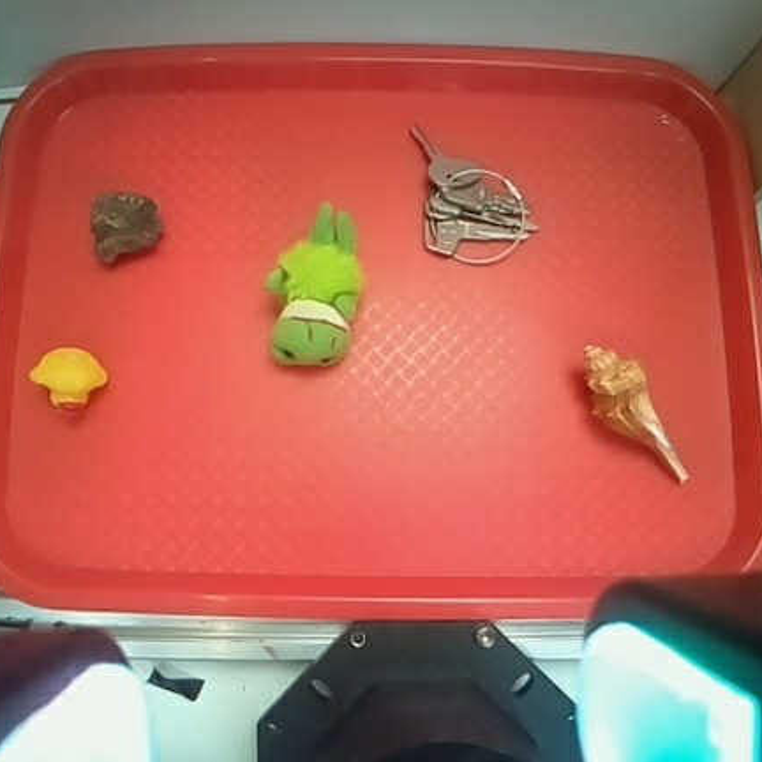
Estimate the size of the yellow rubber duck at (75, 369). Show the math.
True span ≈ 2.8 cm
Edge pixels: (50, 395), (91, 354)
Span in pixels = √((91 − 50)² + (395 − 354)²) = 58 px
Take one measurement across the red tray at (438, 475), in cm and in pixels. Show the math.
True span ≈ 29.5 cm
Edge pixels: (371, 46), (371, 616)
Span in pixels = 616 − 46 = 570 px
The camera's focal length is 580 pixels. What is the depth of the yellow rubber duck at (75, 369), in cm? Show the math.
Distance = focal length × true span / span in pixels = 580 × 2.8 / 58 = 28.0 cm
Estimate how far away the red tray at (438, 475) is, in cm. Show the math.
Distance = focal length × true span / span in pixels = 580 × 29.5 / 570 = 30.0 cm
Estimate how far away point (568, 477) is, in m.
0.292
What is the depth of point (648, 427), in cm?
28.3
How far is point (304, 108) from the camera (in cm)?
30.9
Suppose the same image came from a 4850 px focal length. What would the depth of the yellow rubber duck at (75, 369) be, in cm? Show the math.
Distance = focal length × true span / span in pixels = 4850 × 2.8 / 58 = 234.1 cm
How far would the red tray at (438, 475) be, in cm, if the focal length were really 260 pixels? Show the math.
Distance = focal length × true span / span in pixels = 260 × 29.5 / 570 = 13.5 cm
